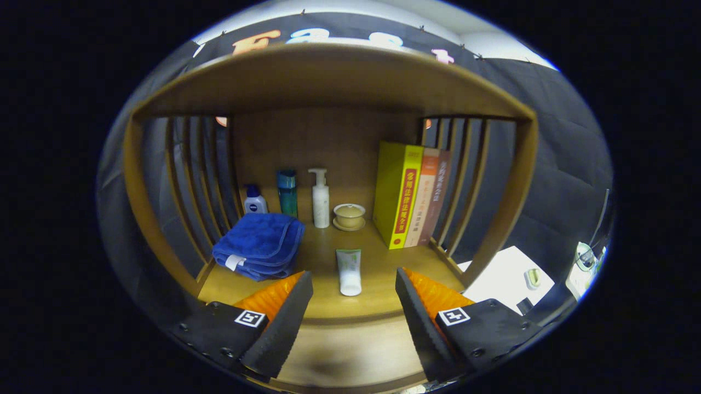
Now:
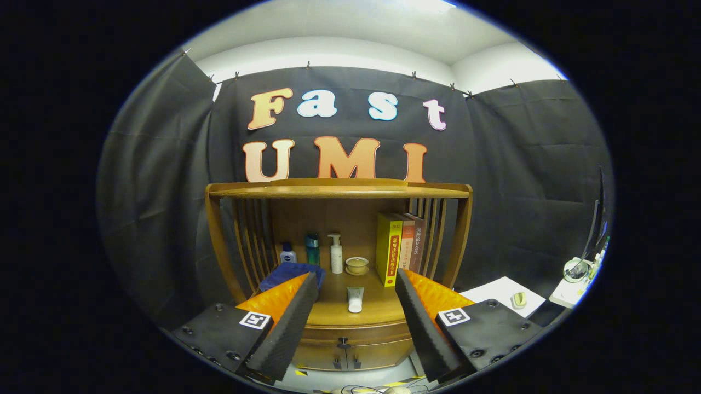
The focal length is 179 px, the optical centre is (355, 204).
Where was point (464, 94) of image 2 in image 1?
[475, 55]
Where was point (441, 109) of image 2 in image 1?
[451, 60]
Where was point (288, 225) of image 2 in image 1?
[254, 161]
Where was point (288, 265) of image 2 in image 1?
[252, 217]
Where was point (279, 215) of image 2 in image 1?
[242, 146]
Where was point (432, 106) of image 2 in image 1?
[441, 55]
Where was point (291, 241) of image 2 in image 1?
[258, 182]
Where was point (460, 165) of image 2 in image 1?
hidden
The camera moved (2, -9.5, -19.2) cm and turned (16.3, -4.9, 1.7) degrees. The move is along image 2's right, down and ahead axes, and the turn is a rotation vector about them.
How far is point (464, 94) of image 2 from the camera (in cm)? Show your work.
Same point in image 1: (475, 55)
Lens distortion: too large to triangulate
Depth ≈ 106.5 cm
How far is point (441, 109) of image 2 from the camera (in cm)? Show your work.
Same point in image 1: (451, 60)
Lens distortion: too large to triangulate
Depth ≈ 102.4 cm
